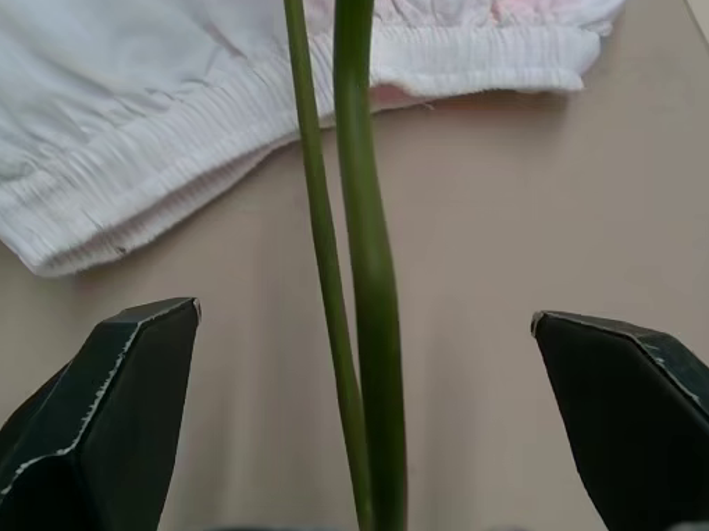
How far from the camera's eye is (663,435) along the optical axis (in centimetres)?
6.7

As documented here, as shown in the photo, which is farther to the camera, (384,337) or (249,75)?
(249,75)

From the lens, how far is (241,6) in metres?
0.195

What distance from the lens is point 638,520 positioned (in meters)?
0.071

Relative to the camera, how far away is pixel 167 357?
80mm

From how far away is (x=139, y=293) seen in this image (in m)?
0.166

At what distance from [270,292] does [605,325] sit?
11.7 centimetres

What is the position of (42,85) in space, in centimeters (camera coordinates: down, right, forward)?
(-5.5, -9.5, 16.4)

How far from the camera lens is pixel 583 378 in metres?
0.086

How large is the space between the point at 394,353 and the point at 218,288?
10.4 cm

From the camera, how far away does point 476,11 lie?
0.225 meters

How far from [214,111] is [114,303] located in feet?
0.227

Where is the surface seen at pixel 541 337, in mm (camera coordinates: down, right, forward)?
(13, 34, 99)

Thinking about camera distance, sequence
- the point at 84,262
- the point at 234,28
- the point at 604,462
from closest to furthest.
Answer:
the point at 604,462 → the point at 84,262 → the point at 234,28

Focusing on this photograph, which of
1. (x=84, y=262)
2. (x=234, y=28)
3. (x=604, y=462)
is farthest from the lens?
(x=234, y=28)

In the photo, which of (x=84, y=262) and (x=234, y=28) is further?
(x=234, y=28)

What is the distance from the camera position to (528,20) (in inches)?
9.16

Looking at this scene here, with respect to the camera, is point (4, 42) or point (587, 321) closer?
point (587, 321)

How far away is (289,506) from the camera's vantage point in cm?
16.6

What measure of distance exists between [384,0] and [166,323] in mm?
174

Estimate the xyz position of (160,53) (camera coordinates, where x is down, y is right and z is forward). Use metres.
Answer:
(-0.070, -0.064, 0.182)

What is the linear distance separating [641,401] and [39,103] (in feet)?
0.567

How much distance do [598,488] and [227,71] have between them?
165 mm
